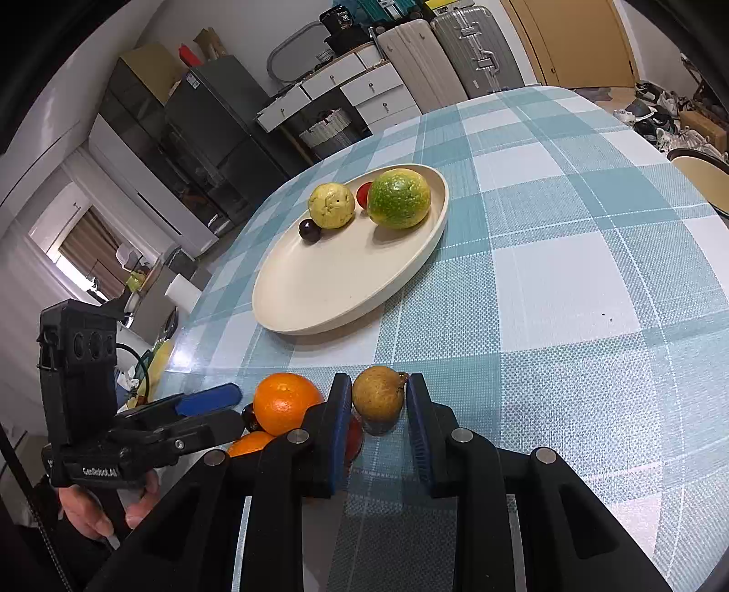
Can you measure the surface at [197, 208] to the surface at [173, 267] in inches? Roughly is fine. 55 in
Please report the distance between the lens and the surface at [197, 208]. [inches] Roughly is fine. 93 in
Report the depth difference of the surface at [173, 267] with respect to the surface at [515, 230]. [inches] Roughly is fine. 50 in
What depth would a depth sensor at the camera report for the surface at [416, 539] in inches? Roughly is fine. 4 in
I need to know which of the surface at [231, 367] and the surface at [187, 267] is farther from the camera. The surface at [187, 267]
From where this photo was taken, how far away is the surface at [503, 385] in inches? Roughly is fine. 5 in
Find the real distance, not the image one, between the surface at [515, 230] and the surface at [187, 267]. [inches] Roughly is fine. 77 in
